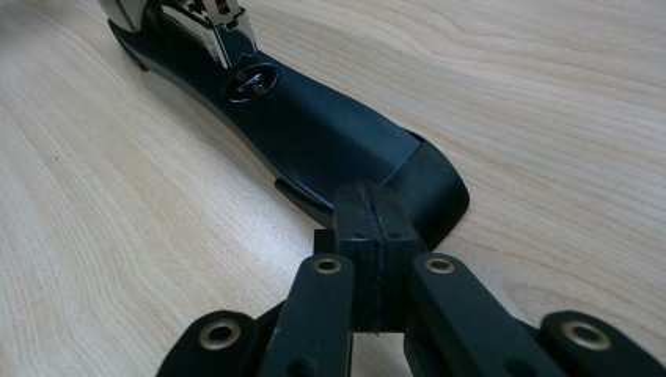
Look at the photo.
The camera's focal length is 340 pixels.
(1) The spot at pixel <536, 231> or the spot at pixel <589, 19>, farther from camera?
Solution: spot at pixel <589, 19>
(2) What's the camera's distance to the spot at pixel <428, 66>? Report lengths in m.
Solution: 0.175
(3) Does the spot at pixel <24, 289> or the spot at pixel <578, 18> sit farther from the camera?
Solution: spot at pixel <578, 18>
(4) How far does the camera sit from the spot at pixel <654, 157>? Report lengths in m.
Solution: 0.128
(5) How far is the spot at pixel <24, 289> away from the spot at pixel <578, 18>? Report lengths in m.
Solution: 0.287
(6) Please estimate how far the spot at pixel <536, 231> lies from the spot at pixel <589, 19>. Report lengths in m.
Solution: 0.139
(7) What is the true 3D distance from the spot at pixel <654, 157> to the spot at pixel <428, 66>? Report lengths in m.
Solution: 0.100
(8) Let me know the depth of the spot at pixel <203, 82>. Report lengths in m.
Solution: 0.163
